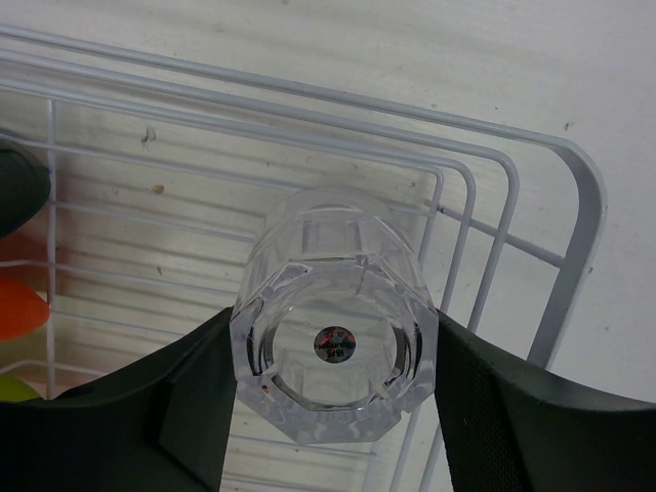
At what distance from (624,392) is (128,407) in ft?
0.96

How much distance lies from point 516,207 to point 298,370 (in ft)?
0.52

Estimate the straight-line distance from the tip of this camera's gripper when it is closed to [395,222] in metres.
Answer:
0.09

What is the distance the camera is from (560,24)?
0.633 feet

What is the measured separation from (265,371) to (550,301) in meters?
0.09

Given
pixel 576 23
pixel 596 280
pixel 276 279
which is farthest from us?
pixel 596 280

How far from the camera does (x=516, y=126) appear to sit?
8.13 inches

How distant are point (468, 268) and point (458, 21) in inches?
5.00

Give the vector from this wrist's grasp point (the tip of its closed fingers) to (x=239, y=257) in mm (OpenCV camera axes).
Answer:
(-53, -15, 79)

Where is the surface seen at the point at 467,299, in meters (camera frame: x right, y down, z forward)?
(0.077, 0.028, 0.235)

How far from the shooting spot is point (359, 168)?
213mm

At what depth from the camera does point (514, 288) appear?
23.2 centimetres

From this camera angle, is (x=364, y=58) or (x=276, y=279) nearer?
(x=276, y=279)

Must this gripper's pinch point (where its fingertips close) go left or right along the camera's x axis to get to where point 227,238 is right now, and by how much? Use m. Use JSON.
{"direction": "left", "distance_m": 0.058}

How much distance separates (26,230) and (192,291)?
0.10 meters

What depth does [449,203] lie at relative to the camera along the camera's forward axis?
21.8 cm

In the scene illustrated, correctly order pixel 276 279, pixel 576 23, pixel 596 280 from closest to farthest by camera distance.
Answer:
pixel 276 279
pixel 576 23
pixel 596 280

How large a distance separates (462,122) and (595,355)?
0.537 ft

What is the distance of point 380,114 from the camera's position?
0.674 ft

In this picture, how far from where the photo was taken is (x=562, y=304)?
0.11 m

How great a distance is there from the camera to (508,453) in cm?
7.1

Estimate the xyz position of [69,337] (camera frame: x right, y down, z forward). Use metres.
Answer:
(-0.163, 0.052, 0.244)

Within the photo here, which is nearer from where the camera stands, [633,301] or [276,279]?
[276,279]

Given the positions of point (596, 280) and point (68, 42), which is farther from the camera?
point (596, 280)

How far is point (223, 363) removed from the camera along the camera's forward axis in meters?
0.11

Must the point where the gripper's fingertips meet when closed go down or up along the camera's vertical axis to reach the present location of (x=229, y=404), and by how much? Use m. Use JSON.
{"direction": "down", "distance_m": 0.027}

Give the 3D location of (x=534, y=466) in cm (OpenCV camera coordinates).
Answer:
(3.1, 3.4, 6.3)
